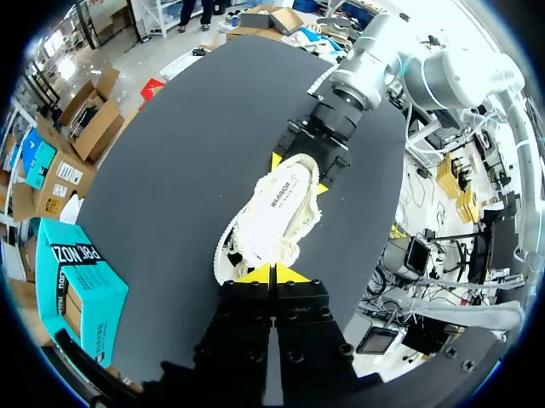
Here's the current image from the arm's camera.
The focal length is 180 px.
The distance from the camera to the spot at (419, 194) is 1353 mm.
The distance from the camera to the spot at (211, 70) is 386 mm.
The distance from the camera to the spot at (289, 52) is 450 mm.
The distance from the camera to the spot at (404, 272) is 820 mm.
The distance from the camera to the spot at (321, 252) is 322 mm.
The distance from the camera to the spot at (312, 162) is 311 mm.
